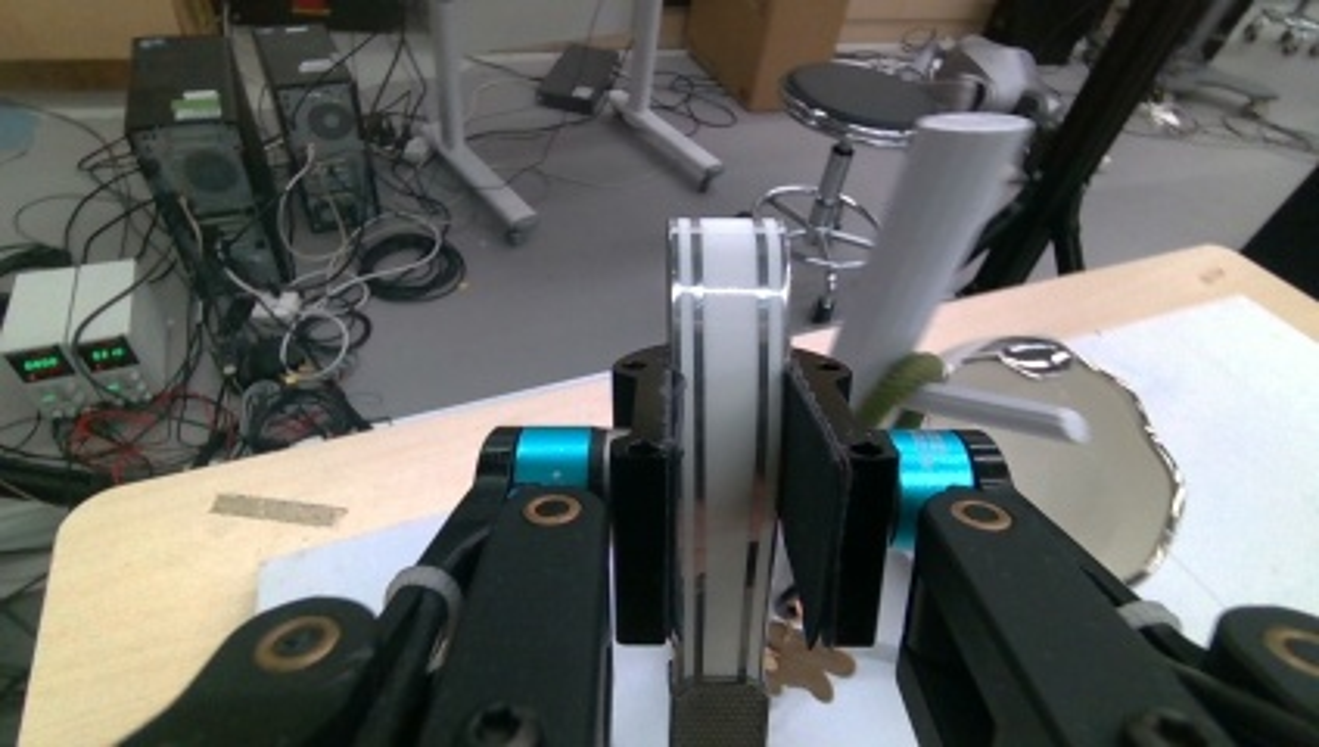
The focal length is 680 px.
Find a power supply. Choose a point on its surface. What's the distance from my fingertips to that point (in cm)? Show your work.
Where the fingertips would meet: at (717, 418), depth: about 11.4 cm
Power supply: at (312, 88), depth: about 133.7 cm
Forward = object depth - fingertip depth = 133.7 - 11.4 = 122.3 cm
Right of the fingertips: about -70.2 cm
Down from the fingertips: about -57.5 cm
Total distance = sqrt(forward^2 + right^2 + down^2) = sqrt(122.3^2 + (-70.2)^2 + (-57.5)^2) = 152.3 cm
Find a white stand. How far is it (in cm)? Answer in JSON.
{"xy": [629, 101], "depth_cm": 201.7}
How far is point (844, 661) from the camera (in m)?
0.255
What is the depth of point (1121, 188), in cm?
220.7
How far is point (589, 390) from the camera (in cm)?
44.6
